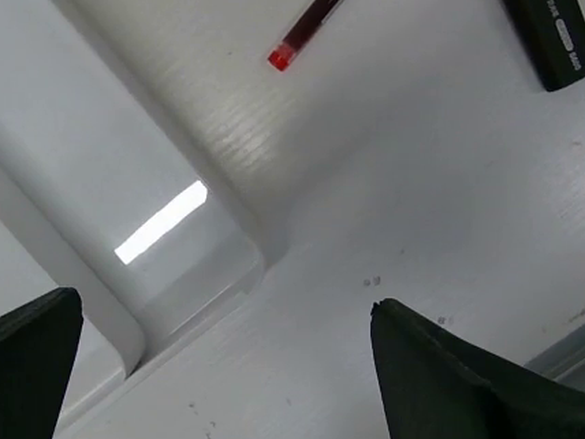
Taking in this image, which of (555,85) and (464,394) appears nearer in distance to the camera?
(464,394)

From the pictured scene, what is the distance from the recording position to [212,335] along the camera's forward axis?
0.905 ft

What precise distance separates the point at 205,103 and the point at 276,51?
0.041 meters

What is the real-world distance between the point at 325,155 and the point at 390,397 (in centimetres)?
15.1

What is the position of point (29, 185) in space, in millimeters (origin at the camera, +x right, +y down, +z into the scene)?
(-133, -18, 262)

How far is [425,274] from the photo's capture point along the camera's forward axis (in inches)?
10.67

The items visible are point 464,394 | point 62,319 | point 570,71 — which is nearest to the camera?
point 464,394

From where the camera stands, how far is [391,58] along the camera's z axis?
0.256 metres

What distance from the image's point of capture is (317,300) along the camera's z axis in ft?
0.895

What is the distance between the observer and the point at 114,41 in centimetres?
25.5

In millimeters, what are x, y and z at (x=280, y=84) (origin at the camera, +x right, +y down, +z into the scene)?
(-6, -64, 258)

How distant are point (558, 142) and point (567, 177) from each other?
0.055ft

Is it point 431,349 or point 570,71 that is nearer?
point 431,349

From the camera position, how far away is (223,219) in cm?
26.6

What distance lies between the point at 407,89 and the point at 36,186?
0.617ft

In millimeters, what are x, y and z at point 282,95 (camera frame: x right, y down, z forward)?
(-5, -59, 259)

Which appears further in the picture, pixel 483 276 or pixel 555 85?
pixel 483 276

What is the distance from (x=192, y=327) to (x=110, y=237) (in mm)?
62

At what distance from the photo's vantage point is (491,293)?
0.273 meters

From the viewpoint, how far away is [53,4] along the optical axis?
0.250 metres

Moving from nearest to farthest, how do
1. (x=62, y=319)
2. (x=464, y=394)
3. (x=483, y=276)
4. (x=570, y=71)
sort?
(x=464, y=394) → (x=62, y=319) → (x=570, y=71) → (x=483, y=276)

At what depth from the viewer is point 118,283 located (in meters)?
0.270

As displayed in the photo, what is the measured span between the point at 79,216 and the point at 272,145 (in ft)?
0.340
